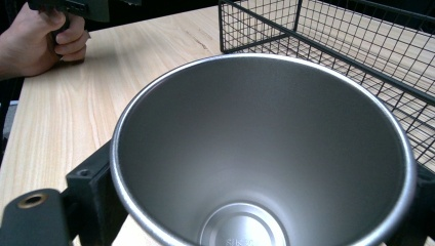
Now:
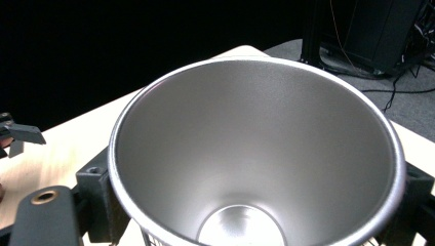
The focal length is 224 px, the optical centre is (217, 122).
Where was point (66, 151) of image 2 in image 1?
[134, 39]
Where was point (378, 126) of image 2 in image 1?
on the gripper
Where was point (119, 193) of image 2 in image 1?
on the gripper
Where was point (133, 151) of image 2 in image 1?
on the gripper
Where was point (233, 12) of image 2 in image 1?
out of view
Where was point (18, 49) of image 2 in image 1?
out of view
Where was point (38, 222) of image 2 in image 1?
on the gripper
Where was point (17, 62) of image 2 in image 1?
out of view
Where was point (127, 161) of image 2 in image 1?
on the gripper
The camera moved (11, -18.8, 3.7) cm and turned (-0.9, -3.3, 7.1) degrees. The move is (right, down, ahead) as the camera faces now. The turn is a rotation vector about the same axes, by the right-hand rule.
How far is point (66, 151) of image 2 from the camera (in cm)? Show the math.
In image 1: (134, 39)
Lens distortion: small
Corrected for the turn = (134, 39) rotated by (0.9, 3.3, -7.1) degrees = (138, 47)
Shift in y = 47 - 151 = -104 px
Pixels from centre = 47 - 122 = -75 px
Depth = (focal length × move down - pixels from centre × move ahead) / shift = (224 × (-18.8) - (-75) × 3.7) / (-104) = (-4211.2 - (-277.5)) / (-104) = -3933.7 / (-104) = 37.8 cm
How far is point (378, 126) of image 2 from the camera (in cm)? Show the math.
In image 1: it moves with the camera, so can't triangulate
Depth ≈ 6.9 cm
